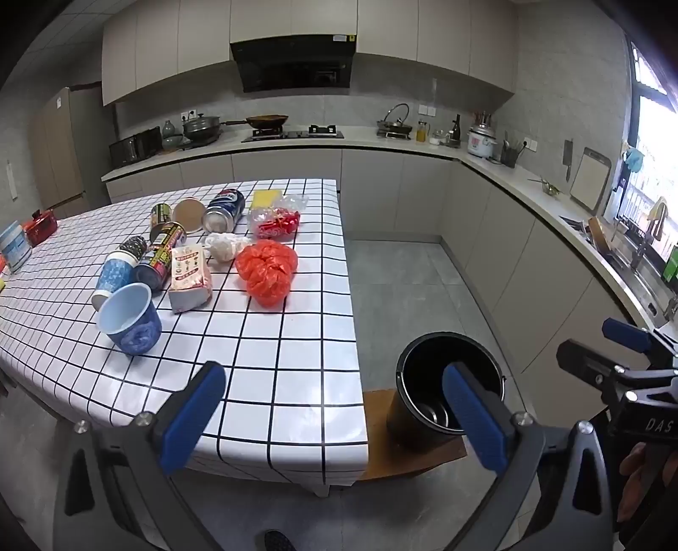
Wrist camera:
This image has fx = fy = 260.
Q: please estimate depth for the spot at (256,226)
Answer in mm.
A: It's about 405 millimetres away.
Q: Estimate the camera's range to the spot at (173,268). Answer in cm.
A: 32.2 centimetres, roughly.
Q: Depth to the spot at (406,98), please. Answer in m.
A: Approximately 1.736 metres.
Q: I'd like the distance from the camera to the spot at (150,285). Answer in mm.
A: It's about 317 millimetres away.
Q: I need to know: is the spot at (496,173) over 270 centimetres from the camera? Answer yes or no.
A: no
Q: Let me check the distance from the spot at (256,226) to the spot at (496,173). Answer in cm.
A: Around 151.5 centimetres.
